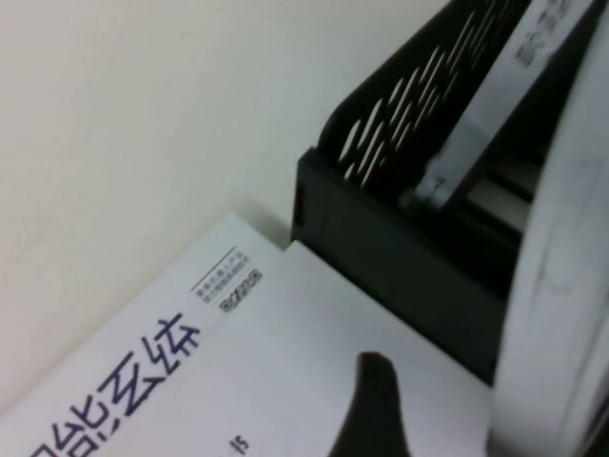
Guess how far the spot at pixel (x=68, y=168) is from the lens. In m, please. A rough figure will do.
Estimated at 0.27 metres.
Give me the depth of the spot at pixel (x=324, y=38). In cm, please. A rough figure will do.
Roughly 33 centimetres from the viewpoint.
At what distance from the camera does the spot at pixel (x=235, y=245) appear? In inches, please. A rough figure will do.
9 inches or so.
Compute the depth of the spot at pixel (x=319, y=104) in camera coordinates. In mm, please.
Approximately 305 millimetres.
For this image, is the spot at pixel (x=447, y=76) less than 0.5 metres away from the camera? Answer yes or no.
Yes
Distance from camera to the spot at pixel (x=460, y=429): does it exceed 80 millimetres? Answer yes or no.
Yes
